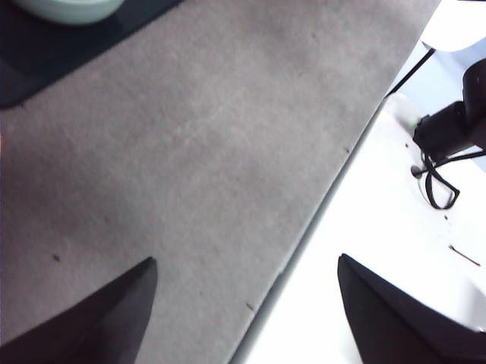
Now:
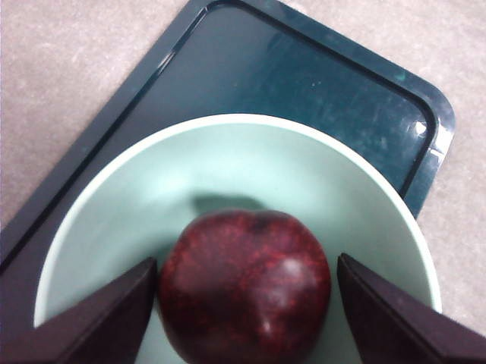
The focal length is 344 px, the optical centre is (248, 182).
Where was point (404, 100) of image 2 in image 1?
out of view
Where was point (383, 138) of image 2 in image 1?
out of view
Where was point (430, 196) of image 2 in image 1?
[176, 12]
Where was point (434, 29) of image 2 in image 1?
out of view
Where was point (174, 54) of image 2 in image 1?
out of view
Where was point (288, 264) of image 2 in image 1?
out of view
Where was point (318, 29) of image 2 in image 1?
out of view
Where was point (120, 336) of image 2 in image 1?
on the gripper
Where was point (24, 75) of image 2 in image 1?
out of view
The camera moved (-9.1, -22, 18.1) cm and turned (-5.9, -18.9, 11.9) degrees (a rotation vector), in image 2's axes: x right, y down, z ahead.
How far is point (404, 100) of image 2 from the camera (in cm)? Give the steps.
Match in image 1: out of view, so can't triangulate
Estimated depth ≈ 19.2 cm
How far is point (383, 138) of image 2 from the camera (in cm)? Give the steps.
Match in image 1: out of view, so can't triangulate
Estimated depth ≈ 18.5 cm
